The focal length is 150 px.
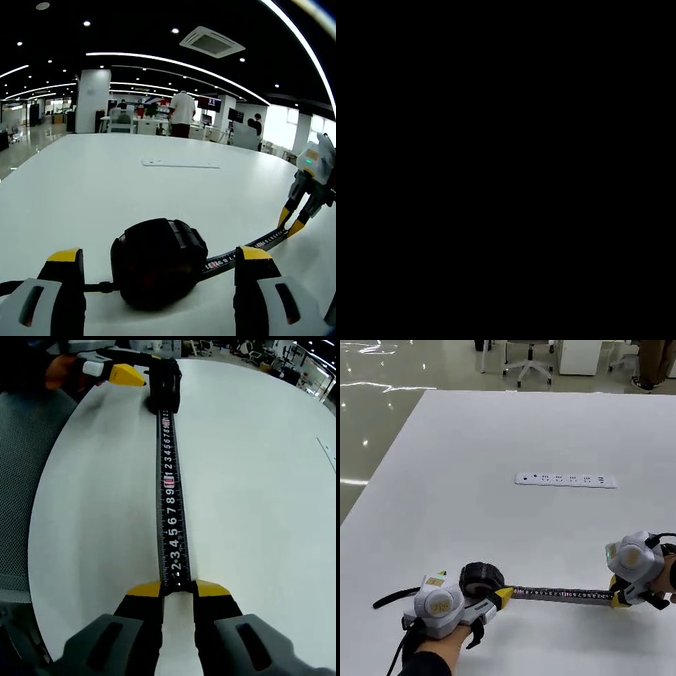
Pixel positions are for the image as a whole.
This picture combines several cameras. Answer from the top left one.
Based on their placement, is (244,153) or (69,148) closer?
(69,148)

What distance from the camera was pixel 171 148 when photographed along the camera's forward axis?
2.180ft

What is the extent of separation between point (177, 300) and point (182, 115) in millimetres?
2749

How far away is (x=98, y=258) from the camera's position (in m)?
0.14

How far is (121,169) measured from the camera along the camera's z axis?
0.38m

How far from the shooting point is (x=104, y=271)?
0.12 meters

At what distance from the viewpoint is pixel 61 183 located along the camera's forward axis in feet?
0.88

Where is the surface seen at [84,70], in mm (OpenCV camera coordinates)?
(-2863, -3433, 3706)

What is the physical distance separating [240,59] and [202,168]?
3605mm

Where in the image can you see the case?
(158,262)

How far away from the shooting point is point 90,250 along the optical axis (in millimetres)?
146

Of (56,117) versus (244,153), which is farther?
(56,117)

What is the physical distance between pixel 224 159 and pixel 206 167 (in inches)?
6.99

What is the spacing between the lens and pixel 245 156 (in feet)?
2.59

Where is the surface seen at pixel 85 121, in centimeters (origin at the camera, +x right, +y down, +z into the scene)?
(-279.9, -160.5, 435.8)

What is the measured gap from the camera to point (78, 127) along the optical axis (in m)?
4.28

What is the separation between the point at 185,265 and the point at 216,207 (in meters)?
0.20

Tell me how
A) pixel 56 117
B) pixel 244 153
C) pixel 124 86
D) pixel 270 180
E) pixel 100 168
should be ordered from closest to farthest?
pixel 100 168 < pixel 270 180 < pixel 244 153 < pixel 56 117 < pixel 124 86
